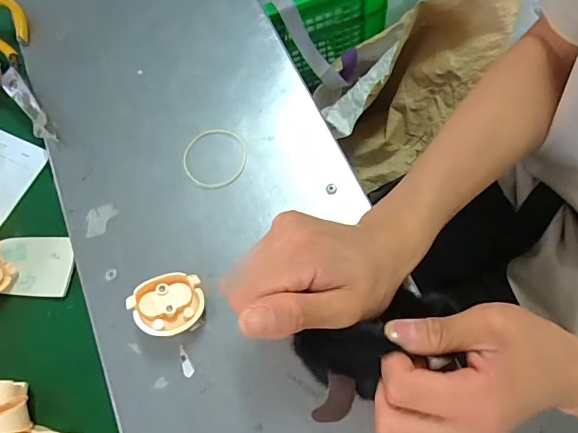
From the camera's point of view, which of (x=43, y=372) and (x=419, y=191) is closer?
(x=419, y=191)

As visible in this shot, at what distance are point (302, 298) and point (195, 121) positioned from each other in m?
0.23

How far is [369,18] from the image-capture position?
0.77 meters

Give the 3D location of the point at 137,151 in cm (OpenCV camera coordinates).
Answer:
(-13.3, -5.8, 39.4)

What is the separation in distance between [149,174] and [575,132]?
360 mm

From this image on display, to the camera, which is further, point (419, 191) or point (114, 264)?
point (114, 264)

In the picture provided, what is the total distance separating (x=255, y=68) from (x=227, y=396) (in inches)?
11.34

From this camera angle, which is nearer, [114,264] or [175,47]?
[114,264]

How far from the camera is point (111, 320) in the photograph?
346 millimetres

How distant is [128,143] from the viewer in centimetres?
39.7

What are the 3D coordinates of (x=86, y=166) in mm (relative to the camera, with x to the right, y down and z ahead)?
(-176, -44, 391)

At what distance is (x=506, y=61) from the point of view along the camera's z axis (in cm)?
34.7

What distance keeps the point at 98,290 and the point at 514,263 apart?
1.315ft

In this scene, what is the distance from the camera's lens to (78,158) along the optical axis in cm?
39.4

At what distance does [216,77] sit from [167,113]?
0.06 meters

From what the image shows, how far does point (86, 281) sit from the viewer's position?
360 millimetres

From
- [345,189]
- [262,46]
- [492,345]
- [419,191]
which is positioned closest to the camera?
[492,345]

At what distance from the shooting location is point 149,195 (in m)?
0.38

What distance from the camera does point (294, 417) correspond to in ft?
1.00

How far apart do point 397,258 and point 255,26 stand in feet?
0.93

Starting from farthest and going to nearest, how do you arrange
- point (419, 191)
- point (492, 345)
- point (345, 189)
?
point (345, 189) → point (419, 191) → point (492, 345)

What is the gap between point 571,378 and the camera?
0.24 meters

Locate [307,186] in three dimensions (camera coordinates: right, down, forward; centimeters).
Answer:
(1.6, -2.5, 36.3)
